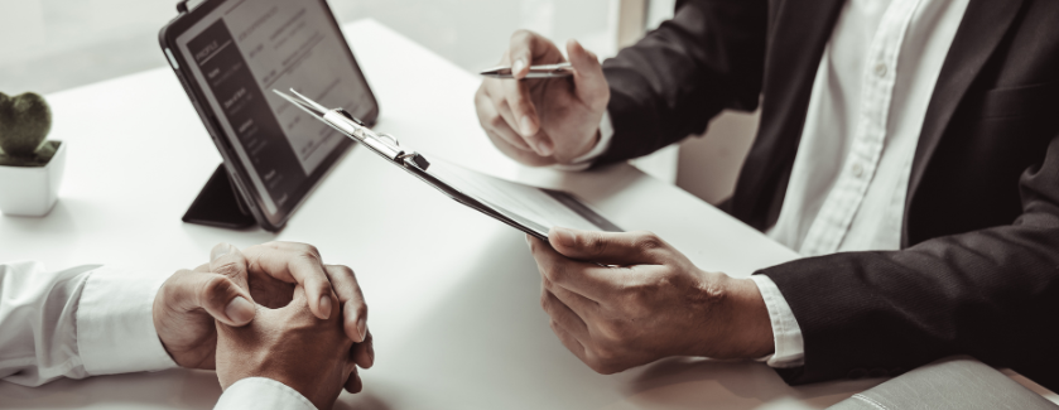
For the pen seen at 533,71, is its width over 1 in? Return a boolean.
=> False
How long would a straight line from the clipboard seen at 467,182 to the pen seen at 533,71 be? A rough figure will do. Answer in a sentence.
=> That's roughly 8 in.
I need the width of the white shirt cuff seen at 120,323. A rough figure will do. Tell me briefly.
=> 3 in or so.
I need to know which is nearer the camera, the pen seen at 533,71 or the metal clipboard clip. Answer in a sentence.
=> The metal clipboard clip is closer.
